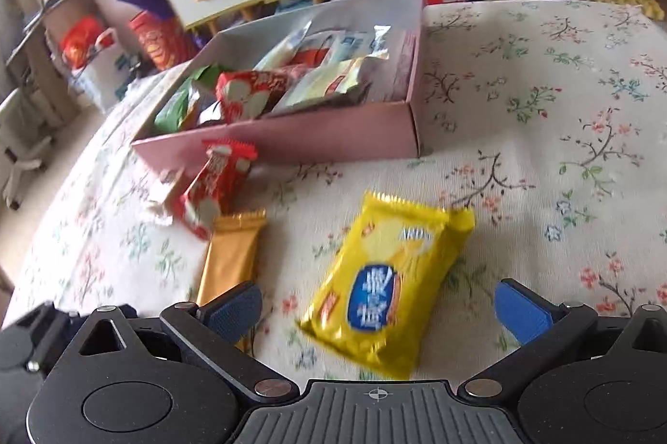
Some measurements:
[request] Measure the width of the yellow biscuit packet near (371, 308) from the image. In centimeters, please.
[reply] I'd estimate 5.2 centimeters.
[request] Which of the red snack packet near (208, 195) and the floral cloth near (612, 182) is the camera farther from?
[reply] The red snack packet is further.
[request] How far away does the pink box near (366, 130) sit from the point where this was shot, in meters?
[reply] The camera is 0.213 meters from the pink box near (366, 130).
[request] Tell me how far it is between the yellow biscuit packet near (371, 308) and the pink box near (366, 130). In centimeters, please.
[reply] Best guess: 10.8 centimeters.
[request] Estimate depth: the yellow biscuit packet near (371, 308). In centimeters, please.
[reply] 15.0 centimeters, roughly.
